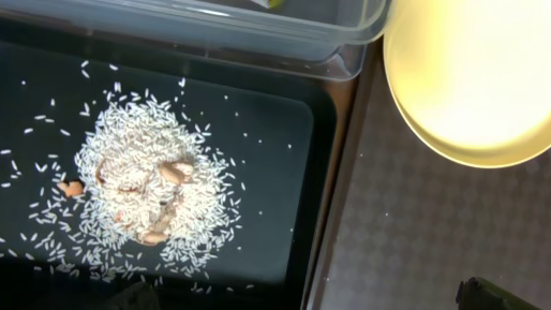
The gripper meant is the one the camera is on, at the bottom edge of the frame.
the black tray seen at (14,52) distance (gripper tips) (cm):
28.3
